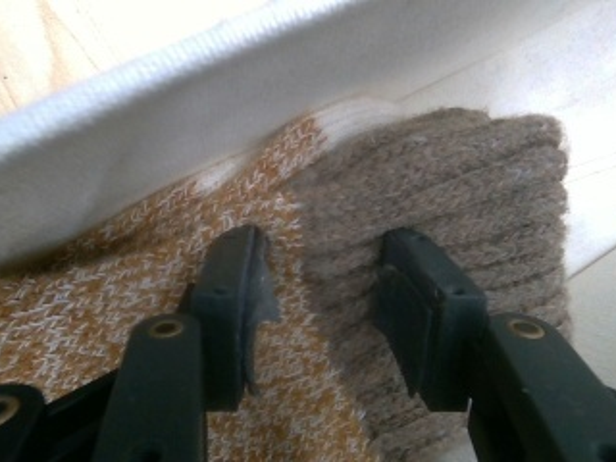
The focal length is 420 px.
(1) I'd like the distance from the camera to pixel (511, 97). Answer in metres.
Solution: 0.174m
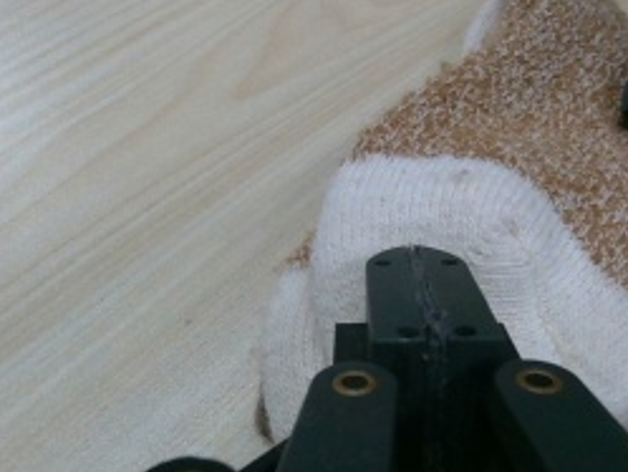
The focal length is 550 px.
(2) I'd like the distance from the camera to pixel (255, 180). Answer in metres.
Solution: 0.190m
